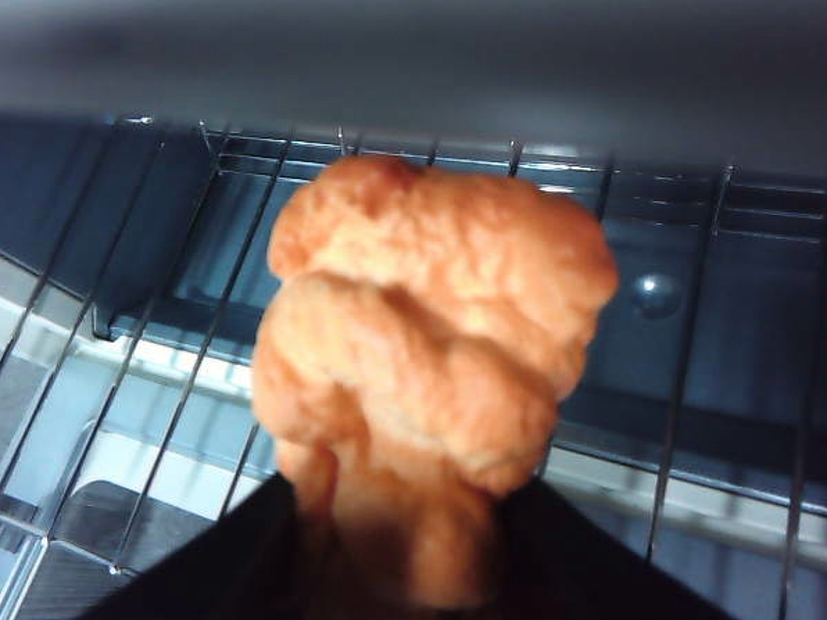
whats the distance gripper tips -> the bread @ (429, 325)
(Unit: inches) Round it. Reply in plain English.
About 2 in.
